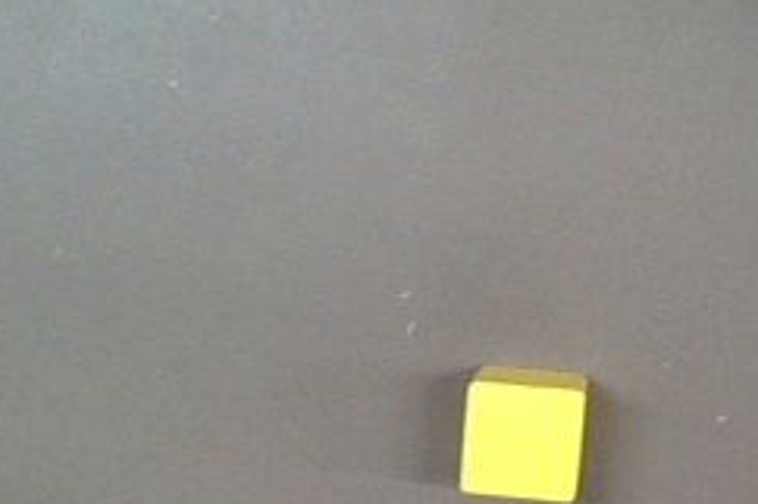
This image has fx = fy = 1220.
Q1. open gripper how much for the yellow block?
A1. 50 millimeters

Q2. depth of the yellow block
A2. 520 millimeters

